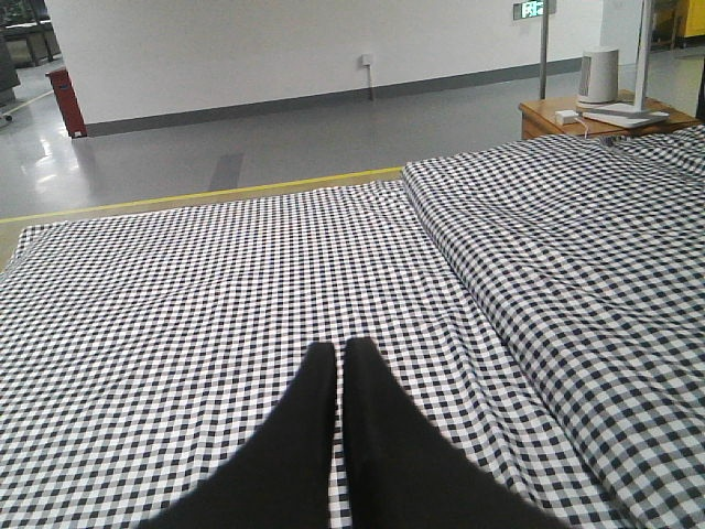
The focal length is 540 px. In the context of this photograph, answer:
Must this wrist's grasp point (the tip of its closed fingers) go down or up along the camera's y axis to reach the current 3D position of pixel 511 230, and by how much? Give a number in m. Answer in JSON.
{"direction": "up", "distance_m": 0.050}

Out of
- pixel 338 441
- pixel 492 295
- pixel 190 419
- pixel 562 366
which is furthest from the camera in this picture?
pixel 492 295

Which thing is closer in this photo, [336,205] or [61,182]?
[336,205]

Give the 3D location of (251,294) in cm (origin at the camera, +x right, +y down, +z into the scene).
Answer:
(-16.4, 10.0, 102.7)

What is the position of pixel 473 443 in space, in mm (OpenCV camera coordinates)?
(161, 241, 657)

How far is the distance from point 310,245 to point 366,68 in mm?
3711

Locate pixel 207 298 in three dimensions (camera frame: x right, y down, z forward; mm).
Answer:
(-248, 106, 1031)

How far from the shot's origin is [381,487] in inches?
2.60

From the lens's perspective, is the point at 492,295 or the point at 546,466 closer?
the point at 546,466

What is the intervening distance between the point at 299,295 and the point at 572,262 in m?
0.468

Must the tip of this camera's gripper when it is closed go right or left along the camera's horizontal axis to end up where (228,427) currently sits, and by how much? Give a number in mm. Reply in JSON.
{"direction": "left", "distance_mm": 146}

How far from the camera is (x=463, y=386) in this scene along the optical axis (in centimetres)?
73.9

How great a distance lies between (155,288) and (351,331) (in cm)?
43.9

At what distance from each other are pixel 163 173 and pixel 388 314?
2.933 meters

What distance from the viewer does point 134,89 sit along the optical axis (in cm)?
448.6

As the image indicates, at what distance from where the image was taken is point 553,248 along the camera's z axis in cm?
90.6

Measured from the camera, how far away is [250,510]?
61mm

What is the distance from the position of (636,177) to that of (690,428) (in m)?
0.675

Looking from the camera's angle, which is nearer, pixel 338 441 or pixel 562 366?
pixel 338 441

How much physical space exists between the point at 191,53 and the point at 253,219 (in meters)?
3.501

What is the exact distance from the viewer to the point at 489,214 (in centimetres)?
108.5

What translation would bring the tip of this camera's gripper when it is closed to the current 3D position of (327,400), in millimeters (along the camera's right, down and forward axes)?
(-2, -3, -29)

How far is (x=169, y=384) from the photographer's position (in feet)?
2.681

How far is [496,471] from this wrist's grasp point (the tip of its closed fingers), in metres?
0.568

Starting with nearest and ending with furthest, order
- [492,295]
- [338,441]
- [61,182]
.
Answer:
[338,441]
[492,295]
[61,182]

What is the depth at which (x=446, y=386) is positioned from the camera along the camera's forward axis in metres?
0.747

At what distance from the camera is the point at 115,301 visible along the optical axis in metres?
1.061
